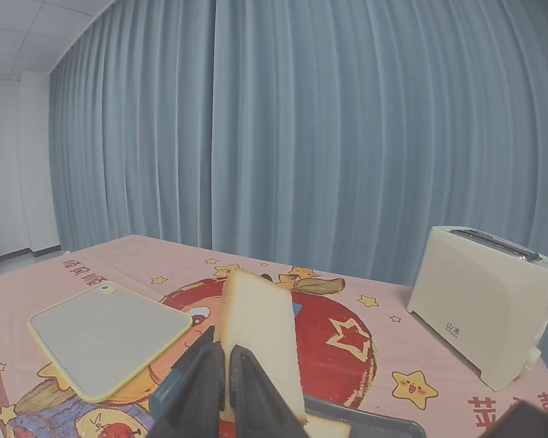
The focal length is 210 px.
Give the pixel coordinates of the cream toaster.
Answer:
[491, 300]

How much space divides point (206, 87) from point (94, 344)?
4.102 feet

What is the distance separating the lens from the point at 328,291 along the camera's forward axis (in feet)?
1.40

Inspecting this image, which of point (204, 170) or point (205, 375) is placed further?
point (204, 170)

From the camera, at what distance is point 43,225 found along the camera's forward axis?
2.05m

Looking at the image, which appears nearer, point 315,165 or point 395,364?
point 395,364

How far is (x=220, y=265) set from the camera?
1.709 feet

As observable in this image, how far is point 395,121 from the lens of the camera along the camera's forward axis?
818mm

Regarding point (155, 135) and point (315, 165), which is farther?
point (155, 135)

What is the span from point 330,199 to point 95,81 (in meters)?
2.34

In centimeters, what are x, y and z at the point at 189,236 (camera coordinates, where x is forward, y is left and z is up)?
(126.2, 52.6, -10.7)

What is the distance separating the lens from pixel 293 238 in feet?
3.43

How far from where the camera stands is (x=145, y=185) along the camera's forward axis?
1.36m

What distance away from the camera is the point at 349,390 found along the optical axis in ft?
0.64

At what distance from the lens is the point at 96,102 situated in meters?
1.42

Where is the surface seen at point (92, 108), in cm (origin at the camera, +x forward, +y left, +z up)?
(146.3, 166.2, 113.0)

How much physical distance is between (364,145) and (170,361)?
3.183 feet

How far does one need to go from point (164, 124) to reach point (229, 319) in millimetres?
1453
